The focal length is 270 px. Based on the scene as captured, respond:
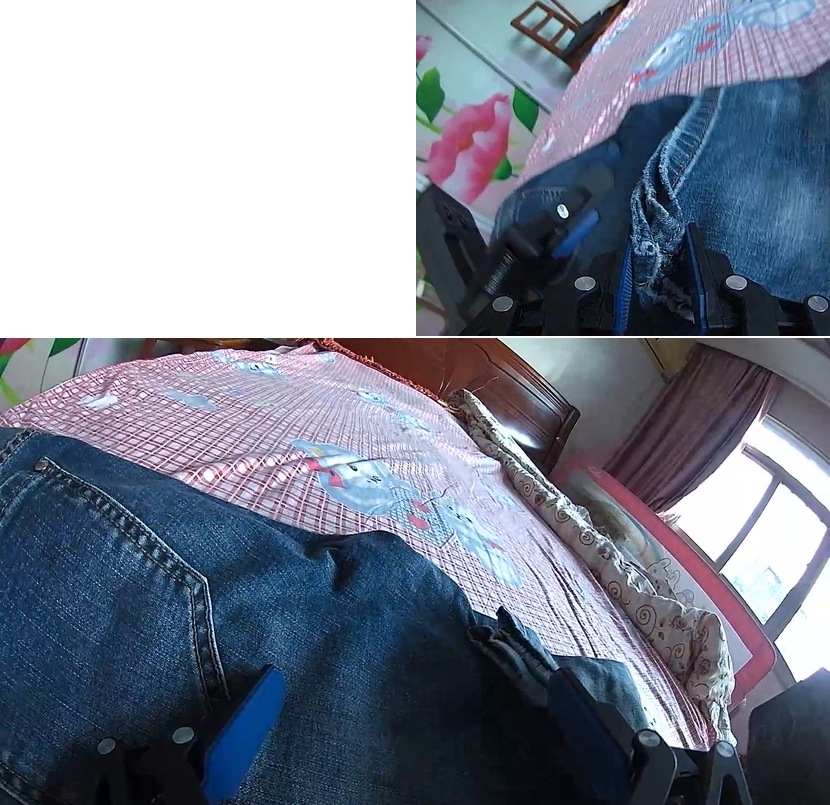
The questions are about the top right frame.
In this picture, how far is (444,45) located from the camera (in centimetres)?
123.0

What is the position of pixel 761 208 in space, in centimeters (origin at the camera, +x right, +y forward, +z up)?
(6.6, 11.8, -2.0)

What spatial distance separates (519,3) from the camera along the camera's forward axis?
1.668 m

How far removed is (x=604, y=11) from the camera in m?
1.393

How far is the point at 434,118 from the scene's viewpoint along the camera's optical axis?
116.0 centimetres

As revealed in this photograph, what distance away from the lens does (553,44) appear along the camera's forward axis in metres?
1.453

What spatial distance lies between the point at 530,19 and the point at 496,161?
3.137 feet

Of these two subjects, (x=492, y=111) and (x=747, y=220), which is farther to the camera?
(x=492, y=111)

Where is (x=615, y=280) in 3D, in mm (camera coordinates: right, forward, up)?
(-3, 79, -34)

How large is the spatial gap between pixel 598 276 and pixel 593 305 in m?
0.013

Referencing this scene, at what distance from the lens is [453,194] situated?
1173 mm

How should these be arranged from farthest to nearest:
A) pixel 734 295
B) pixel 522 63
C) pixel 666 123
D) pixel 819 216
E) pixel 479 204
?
pixel 522 63, pixel 479 204, pixel 666 123, pixel 819 216, pixel 734 295

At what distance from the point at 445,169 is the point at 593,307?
55.84 inches

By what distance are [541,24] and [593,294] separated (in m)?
1.775

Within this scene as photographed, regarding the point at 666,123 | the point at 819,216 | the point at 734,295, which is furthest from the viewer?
the point at 666,123

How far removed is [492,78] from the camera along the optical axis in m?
1.445

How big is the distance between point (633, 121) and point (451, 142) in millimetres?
1327

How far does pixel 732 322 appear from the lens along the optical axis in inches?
2.33

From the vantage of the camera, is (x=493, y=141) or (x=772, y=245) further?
(x=493, y=141)

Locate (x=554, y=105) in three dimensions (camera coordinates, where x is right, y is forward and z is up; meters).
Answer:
(-0.456, 1.718, 0.406)

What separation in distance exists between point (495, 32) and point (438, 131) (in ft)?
2.536

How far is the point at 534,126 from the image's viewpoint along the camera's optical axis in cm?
159.3

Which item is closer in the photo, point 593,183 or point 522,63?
point 593,183
